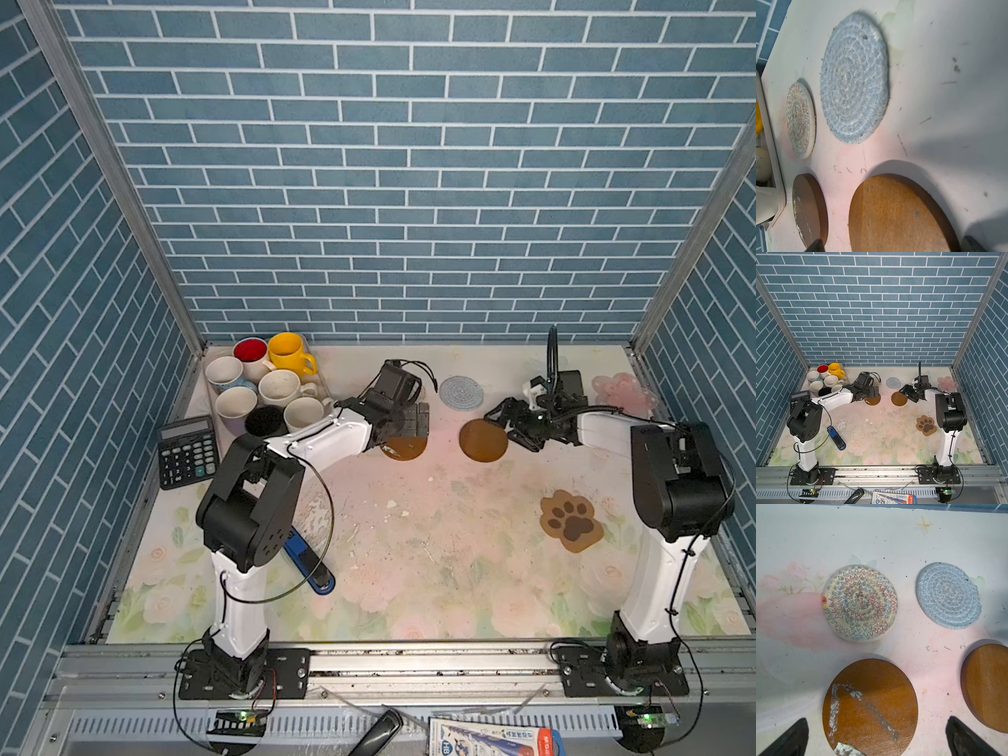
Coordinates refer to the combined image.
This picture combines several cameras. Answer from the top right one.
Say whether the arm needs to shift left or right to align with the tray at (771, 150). Left.
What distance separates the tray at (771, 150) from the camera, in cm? 37.5 cm.
